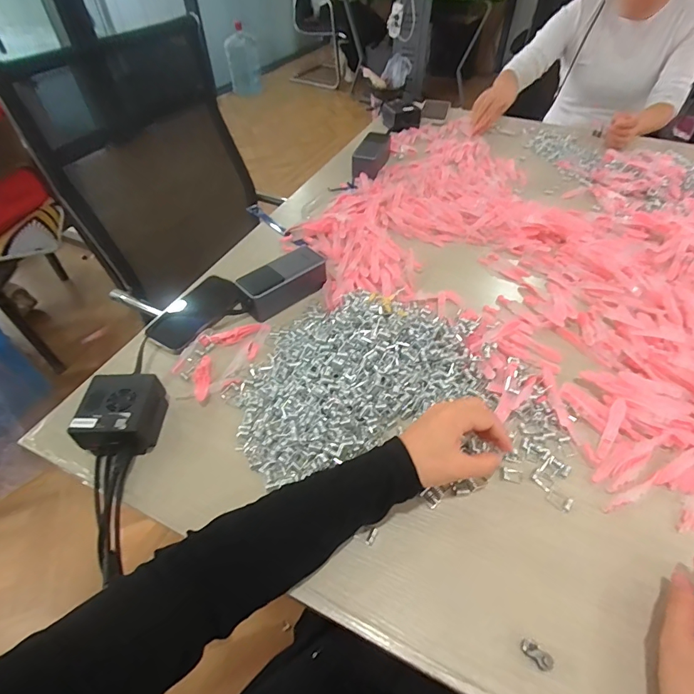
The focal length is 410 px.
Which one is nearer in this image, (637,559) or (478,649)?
(478,649)

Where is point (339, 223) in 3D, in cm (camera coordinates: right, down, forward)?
(-1.2, -20.7, 69.3)

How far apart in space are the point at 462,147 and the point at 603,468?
741 millimetres

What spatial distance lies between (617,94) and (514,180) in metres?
0.518

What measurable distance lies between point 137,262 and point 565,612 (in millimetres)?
1537

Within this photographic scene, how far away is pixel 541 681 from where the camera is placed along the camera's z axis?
0.319 metres

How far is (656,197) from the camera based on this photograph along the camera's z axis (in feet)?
2.494

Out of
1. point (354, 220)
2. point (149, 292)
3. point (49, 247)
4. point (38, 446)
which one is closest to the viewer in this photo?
point (38, 446)

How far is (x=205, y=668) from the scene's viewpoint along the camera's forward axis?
0.869 meters

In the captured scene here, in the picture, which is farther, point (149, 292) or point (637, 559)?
point (149, 292)

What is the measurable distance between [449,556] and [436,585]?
0.027m

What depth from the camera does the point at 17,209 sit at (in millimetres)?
1070

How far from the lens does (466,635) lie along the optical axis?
0.343m

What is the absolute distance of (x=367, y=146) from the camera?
0.847m

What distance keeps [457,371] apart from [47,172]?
75.5cm

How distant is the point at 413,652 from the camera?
34.1cm

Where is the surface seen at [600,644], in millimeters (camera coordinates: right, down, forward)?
(204, 240, 332)

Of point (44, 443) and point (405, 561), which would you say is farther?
point (44, 443)

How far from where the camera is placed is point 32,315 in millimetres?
1465

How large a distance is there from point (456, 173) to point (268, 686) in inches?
34.83

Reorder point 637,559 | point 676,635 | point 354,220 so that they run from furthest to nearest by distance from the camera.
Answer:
1. point 354,220
2. point 637,559
3. point 676,635

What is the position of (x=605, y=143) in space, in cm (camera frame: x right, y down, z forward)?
(57.3, -45.1, 91.2)

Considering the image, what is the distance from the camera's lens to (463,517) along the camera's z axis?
40.0 cm
